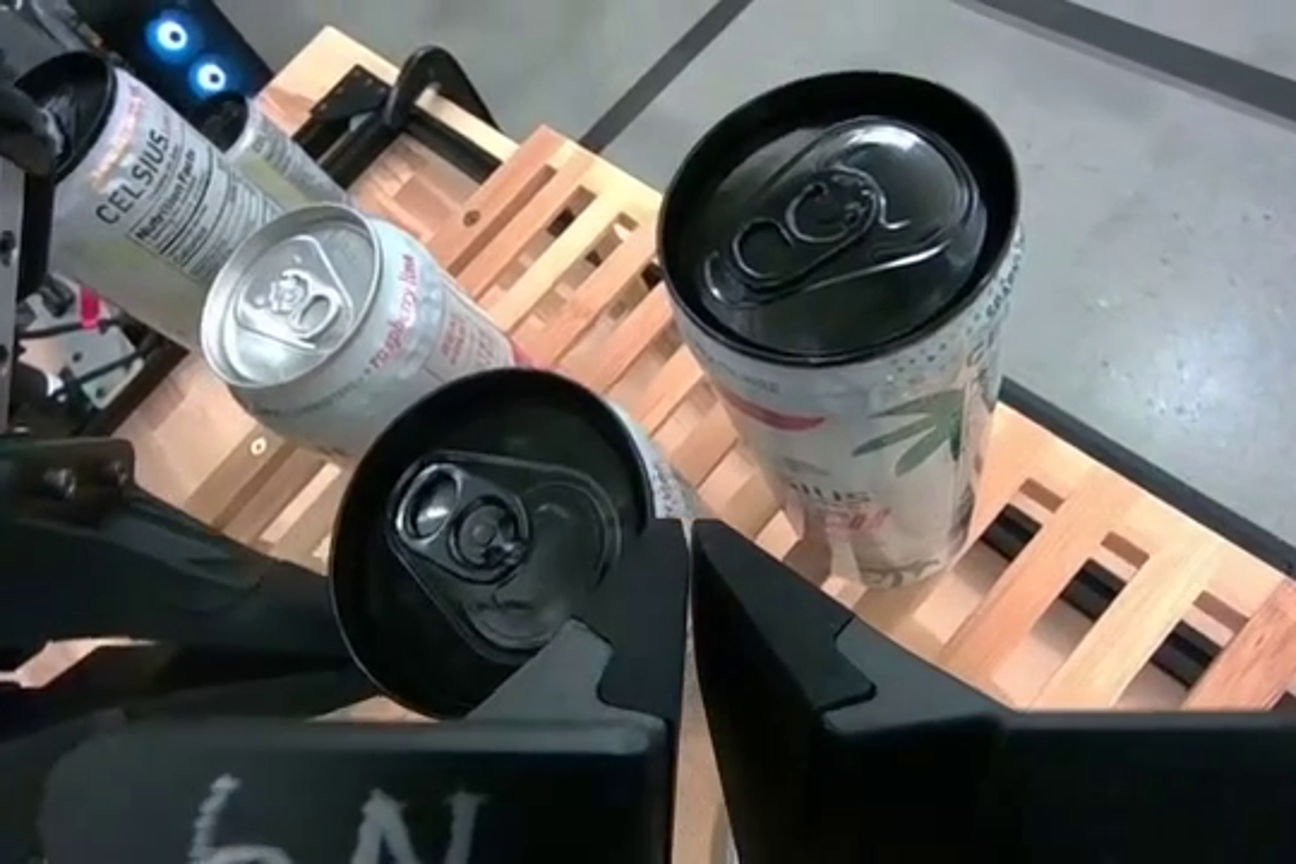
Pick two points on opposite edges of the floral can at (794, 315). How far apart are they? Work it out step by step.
Physical size ~ 5.2 cm
Edge pixels: (672, 295), (999, 350)
Size in pixels = sqrt((999 - 672)**2 + (350 - 295)**2) = 332 px
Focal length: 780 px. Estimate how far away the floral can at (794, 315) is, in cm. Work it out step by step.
Depth = focal length * physical size / size in pixels = 780 * 5.2 / 332 = 12.2 cm
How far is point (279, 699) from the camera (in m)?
0.14
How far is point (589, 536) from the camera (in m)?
0.12
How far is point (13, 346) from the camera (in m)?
0.14
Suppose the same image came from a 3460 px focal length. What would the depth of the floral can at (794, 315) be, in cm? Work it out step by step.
Depth = focal length * physical size / size in pixels = 3460 * 5.2 / 332 = 54.2 cm
